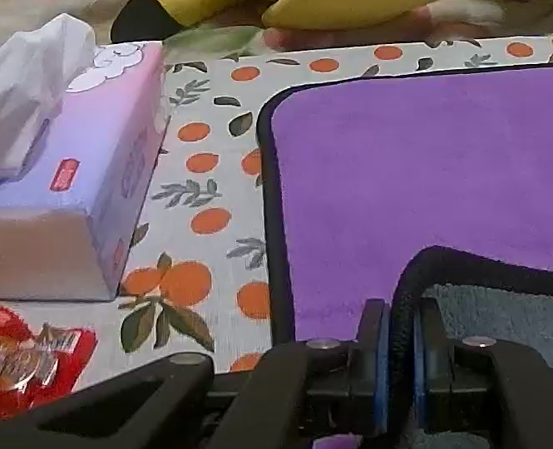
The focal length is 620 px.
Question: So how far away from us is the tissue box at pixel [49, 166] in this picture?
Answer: approximately 26.4 centimetres

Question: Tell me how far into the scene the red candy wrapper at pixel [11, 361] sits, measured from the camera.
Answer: approximately 24.0 centimetres

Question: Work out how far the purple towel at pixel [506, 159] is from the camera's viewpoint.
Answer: approximately 32.4 centimetres

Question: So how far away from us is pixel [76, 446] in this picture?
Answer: approximately 7.4 centimetres

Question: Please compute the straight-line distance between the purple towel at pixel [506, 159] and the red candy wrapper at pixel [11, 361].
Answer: approximately 27.1 centimetres

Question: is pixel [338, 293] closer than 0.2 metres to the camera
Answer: no

